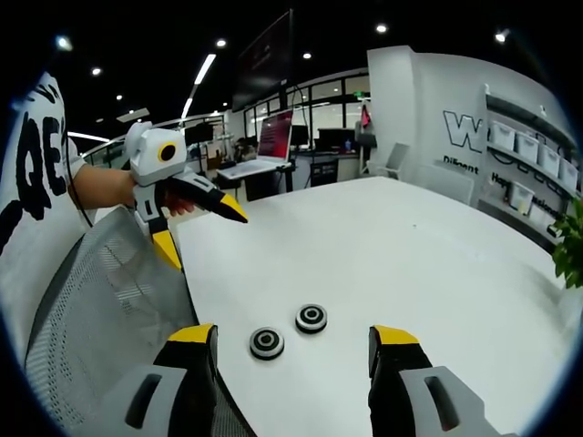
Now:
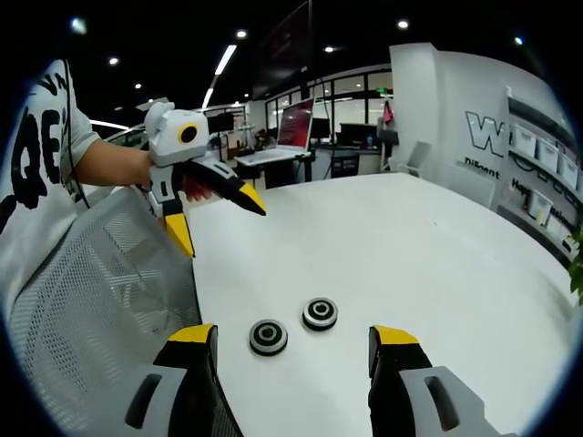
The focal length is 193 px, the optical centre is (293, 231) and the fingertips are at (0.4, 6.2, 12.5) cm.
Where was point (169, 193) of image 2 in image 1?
[154, 211]
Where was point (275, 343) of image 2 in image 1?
[273, 348]
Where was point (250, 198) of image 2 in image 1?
[231, 208]
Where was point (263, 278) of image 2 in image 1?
[254, 288]
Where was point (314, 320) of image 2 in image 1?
[306, 325]
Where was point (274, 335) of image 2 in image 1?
[272, 341]
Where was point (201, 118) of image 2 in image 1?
[179, 136]
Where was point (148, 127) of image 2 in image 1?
[129, 148]
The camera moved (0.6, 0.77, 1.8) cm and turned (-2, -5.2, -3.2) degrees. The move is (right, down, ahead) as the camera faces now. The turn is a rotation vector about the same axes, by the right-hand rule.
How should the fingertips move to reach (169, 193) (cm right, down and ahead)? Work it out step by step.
In image 1: (154, 211)
Lens distortion: too large to triangulate
Estimated depth ≈ 19.3 cm
Right of the camera ≈ -14.8 cm
Down from the camera ≈ -4.5 cm
Offset = (right, down, depth) - fingertips = (-14.8, -4.5, 19.3) - (0.4, 6.2, 12.5) = (-15.2, -10.7, 6.8) cm
Would the fingertips close on that exact spot? no
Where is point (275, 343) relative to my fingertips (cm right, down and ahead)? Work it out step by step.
In image 1: (273, 348)
Lens distortion: too large to triangulate
Estimated depth ≈ 17.7 cm
Right of the camera ≈ -1.9 cm
Down from the camera ≈ 11.7 cm
Offset = (right, down, depth) - fingertips = (-1.9, 11.7, 17.7) - (0.4, 6.2, 12.5) = (-2.3, 5.5, 5.2) cm
Would the fingertips close on that exact spot? no
